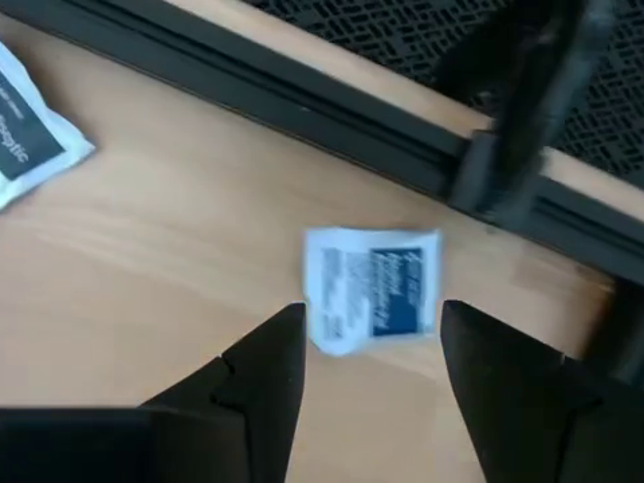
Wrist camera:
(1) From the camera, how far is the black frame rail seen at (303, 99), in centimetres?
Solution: 13.9 centimetres
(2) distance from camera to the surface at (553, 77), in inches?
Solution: 4.8 inches
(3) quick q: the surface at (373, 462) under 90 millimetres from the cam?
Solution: no
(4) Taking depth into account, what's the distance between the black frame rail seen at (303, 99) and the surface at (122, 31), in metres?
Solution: 0.059 metres
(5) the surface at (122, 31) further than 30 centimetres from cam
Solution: no
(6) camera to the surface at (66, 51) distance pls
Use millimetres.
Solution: 141 millimetres
